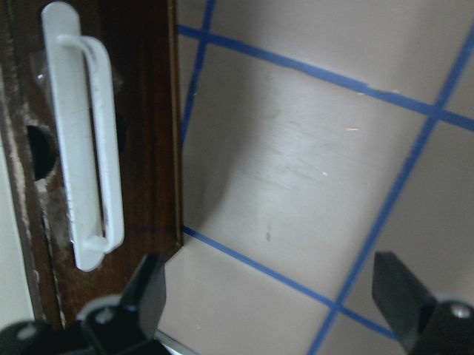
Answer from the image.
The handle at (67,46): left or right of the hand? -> left
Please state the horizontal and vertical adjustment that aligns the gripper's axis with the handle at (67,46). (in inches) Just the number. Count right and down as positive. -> -5, -4
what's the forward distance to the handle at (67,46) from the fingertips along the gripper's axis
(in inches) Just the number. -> 4
